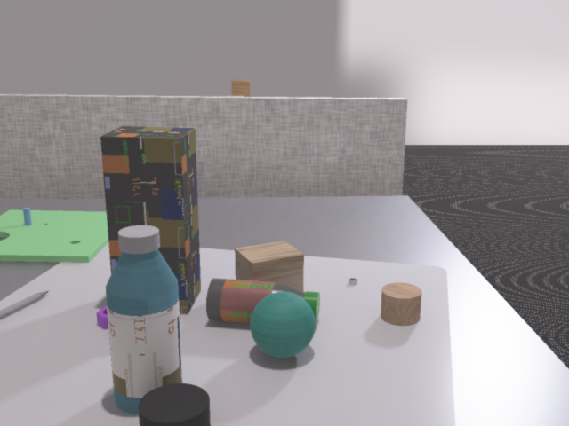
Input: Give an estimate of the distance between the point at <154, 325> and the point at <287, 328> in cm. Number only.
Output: 12
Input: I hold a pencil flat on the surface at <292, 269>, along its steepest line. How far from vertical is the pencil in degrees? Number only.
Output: 0
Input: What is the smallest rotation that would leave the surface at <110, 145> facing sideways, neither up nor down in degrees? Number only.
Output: 0
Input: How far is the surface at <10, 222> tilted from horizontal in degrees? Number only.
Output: 0
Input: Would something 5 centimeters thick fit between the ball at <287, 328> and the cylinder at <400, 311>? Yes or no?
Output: Yes
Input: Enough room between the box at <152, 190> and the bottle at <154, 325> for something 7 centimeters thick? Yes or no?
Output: Yes
